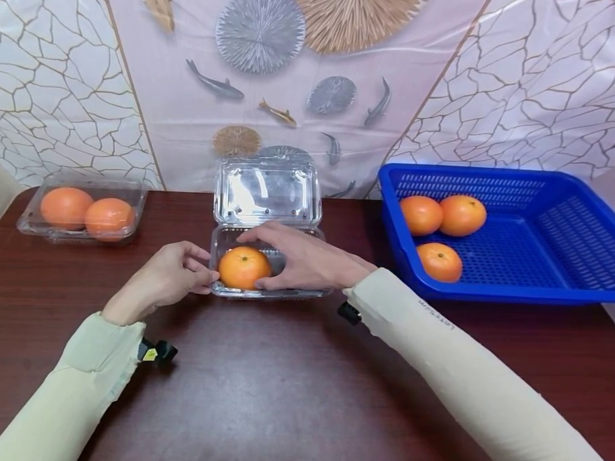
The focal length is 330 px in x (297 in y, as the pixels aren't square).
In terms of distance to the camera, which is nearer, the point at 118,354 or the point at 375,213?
the point at 118,354

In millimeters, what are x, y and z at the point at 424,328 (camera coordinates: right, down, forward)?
(114, 108, 350)

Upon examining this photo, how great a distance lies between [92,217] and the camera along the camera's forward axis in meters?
0.460

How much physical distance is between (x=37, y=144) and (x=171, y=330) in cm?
39.2

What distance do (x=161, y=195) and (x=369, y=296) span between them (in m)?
0.450

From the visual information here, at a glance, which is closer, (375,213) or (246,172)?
(246,172)

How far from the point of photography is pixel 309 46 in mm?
383

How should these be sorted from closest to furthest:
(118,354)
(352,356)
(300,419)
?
(118,354)
(300,419)
(352,356)

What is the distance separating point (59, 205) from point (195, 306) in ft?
0.937

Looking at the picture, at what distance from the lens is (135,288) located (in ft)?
1.029

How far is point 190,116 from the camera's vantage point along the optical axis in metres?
0.457

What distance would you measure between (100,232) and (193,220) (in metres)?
0.170

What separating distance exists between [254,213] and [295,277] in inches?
7.50

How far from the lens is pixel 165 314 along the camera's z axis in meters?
0.449

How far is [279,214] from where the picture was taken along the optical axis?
546 millimetres

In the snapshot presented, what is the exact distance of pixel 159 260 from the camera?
35.6cm

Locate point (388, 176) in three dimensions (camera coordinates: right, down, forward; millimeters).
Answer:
(129, -98, 562)

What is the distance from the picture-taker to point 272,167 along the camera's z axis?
560mm

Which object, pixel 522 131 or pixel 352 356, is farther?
pixel 522 131

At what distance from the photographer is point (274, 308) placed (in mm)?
483

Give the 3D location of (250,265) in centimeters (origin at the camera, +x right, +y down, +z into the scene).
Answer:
(-7.9, 5.3, 44.4)

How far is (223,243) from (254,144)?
18.6 cm

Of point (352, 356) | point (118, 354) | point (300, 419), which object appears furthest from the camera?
point (352, 356)
